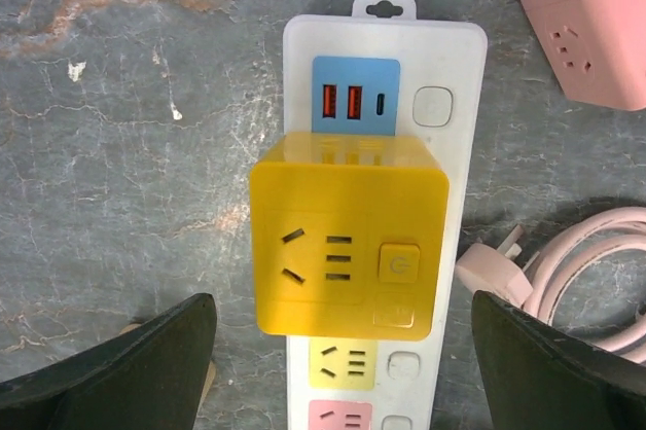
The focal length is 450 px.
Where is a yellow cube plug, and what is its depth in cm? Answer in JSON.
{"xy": [348, 190], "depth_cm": 12.9}
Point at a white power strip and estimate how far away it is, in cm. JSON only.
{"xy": [438, 48], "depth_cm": 16.7}
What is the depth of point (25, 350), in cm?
26.4
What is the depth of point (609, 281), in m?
0.24
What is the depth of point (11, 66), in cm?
20.2
